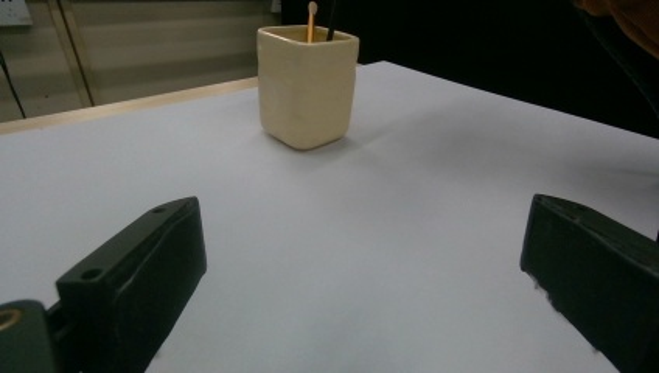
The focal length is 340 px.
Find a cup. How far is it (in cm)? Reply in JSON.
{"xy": [308, 70], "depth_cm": 30.5}
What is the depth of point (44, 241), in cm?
22.3
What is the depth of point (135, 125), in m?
0.38
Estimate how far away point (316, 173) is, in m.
0.32
